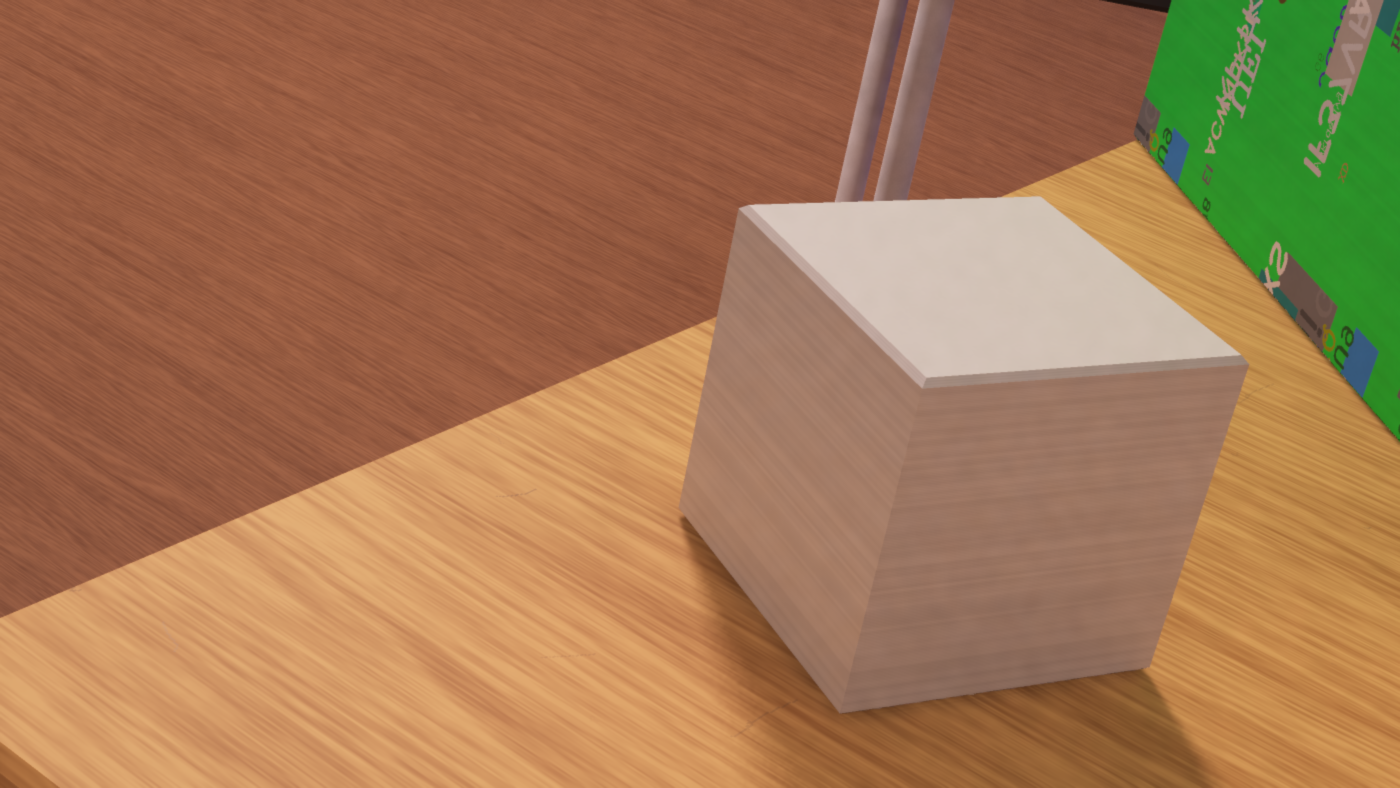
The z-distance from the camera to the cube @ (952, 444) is 0.282 metres.
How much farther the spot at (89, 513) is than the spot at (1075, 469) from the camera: 1.394 metres.
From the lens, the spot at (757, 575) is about 0.317 metres away.
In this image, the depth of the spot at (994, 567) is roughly 0.297 metres.
